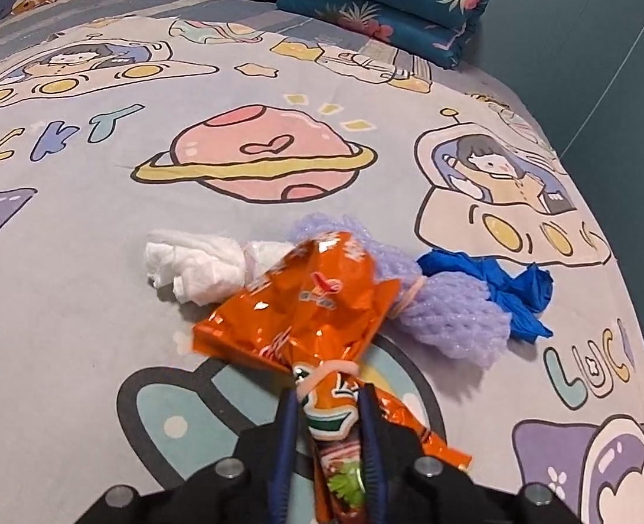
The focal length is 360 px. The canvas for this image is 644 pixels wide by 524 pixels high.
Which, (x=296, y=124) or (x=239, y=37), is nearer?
(x=296, y=124)

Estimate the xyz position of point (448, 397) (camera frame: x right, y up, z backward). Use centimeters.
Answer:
(6.6, -6.9, -17.1)

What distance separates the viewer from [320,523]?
0.369 feet

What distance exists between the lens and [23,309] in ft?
0.440

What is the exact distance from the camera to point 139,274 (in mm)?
171

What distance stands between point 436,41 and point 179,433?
114.8 centimetres

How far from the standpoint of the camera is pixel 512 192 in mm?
350

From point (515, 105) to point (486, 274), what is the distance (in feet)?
3.600

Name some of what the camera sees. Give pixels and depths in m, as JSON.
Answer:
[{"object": "bed", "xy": [30, 274], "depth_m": 0.149}]

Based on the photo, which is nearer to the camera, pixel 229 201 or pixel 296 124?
pixel 229 201

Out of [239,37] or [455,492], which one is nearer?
[455,492]

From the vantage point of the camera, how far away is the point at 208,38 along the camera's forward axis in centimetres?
47.8

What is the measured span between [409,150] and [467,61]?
1.296 m

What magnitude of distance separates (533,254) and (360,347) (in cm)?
23.6

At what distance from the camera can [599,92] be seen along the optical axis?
1.115 metres

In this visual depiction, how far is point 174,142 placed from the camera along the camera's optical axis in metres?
0.261

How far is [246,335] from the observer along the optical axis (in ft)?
0.457

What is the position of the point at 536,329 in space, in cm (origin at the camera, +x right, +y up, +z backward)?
(13.4, -3.9, -19.6)
